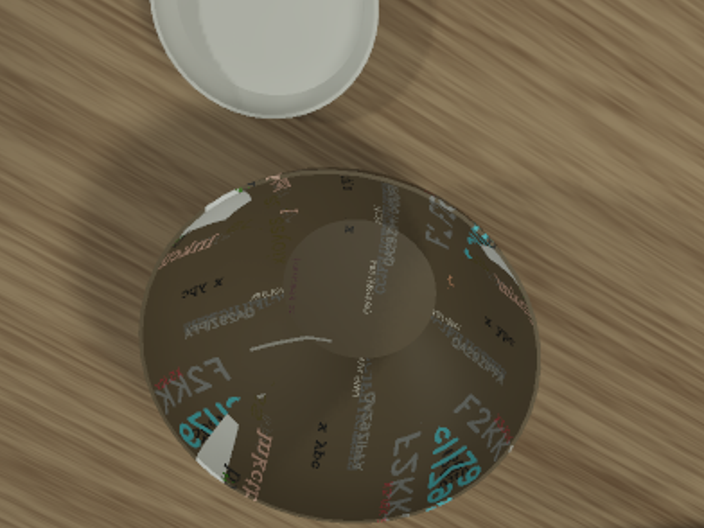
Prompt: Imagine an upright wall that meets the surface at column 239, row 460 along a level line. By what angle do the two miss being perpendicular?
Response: 68 degrees

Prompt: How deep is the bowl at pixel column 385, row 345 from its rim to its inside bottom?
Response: 5 cm

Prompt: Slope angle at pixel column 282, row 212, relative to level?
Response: 50 degrees

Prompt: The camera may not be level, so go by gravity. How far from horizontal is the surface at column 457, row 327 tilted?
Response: 48 degrees

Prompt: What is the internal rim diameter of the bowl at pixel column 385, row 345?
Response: 13 cm

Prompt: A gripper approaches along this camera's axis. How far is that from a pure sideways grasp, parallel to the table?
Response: 65 degrees

